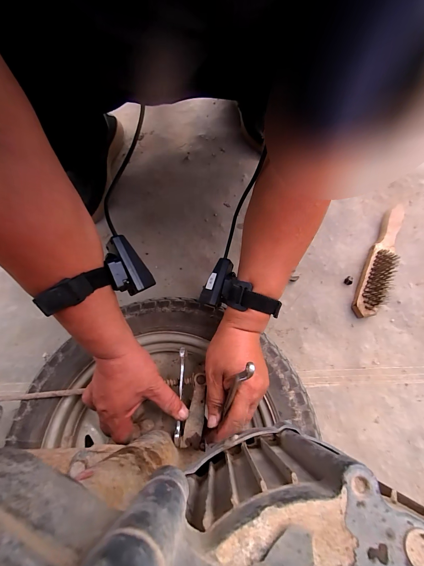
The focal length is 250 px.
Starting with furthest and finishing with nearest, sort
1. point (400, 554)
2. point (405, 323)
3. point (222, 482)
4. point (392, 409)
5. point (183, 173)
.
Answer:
point (183, 173), point (405, 323), point (392, 409), point (222, 482), point (400, 554)

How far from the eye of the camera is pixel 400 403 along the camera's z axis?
42.3 centimetres

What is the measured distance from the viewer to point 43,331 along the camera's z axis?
0.47 metres

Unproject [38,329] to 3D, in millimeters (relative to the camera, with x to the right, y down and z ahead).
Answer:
(-321, 86, 472)

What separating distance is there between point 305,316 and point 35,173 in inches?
17.14

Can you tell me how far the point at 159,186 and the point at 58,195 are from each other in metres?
0.36

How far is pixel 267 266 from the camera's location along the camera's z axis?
0.985 ft

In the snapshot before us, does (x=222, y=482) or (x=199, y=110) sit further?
(x=199, y=110)

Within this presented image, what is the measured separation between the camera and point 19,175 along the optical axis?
19.6 cm

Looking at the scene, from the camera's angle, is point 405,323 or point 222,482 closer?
point 222,482

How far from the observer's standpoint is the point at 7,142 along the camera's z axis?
0.18 meters

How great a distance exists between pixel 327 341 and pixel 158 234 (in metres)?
0.39

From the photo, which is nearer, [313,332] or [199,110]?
[313,332]

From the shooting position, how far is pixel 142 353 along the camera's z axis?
31.0 centimetres

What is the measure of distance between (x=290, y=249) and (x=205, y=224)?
10.74 inches

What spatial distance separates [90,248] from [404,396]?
0.53 m

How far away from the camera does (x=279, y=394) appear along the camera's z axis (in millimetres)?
360

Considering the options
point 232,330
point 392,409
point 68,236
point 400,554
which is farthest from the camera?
point 392,409

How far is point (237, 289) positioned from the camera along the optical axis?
0.32 m

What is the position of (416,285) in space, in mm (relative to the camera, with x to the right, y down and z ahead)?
(390, 6, 486)

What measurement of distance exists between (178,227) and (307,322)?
0.32 m

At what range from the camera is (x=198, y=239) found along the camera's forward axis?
0.53 meters

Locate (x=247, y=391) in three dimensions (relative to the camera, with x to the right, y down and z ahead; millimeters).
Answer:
(40, 122, 286)
